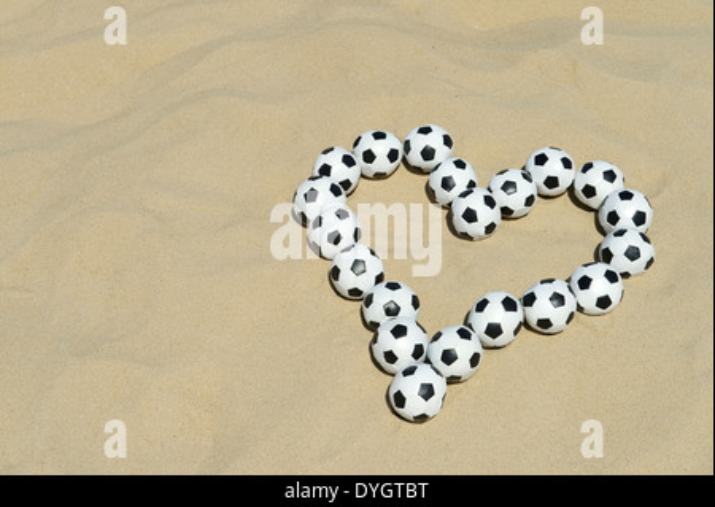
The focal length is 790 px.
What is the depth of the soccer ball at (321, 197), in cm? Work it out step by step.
Edges: (294, 217), (341, 186)
Real span ≈ 33.2 cm
Span in pixels = √((341 - 294)² + (217 - 186)²) = 56 px
Distance from the camera = focal length × real span / span in pixels = 790 × 33.2 / 56 = 468.4 cm
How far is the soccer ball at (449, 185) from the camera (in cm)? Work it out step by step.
Edges: (429, 196), (471, 166)
Real span ≈ 30.8 cm
Span in pixels = √((471 - 429)² + (196 - 166)²) = 52 px
Distance from the camera = focal length × real span / span in pixels = 790 × 30.8 / 52 = 467.9 cm
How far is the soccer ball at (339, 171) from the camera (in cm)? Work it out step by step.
Edges: (318, 155), (359, 180)
Real span ≈ 29.1 cm
Span in pixels = √((359 - 318)² + (180 - 155)²) = 48 px
Distance from the camera = focal length × real span / span in pixels = 790 × 29.1 / 48 = 478.9 cm
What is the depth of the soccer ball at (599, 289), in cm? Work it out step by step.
Edges: (570, 287), (624, 287)
Real span ≈ 29.1 cm
Span in pixels = 624 - 570 = 54 px
Distance from the camera = focal length × real span / span in pixels = 790 × 29.1 / 54 = 425.7 cm
